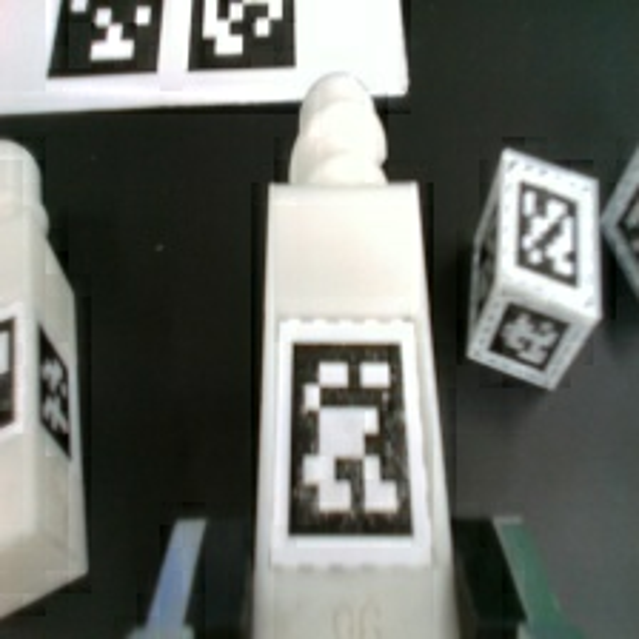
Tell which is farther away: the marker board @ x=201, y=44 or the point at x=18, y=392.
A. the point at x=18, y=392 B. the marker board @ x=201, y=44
B
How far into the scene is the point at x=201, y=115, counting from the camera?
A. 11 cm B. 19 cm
B
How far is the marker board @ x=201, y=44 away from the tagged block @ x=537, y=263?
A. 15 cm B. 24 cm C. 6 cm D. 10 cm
A
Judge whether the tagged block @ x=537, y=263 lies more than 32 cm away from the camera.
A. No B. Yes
A
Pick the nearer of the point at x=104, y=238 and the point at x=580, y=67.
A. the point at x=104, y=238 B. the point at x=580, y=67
A
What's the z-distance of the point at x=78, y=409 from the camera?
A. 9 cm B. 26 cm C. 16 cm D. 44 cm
C
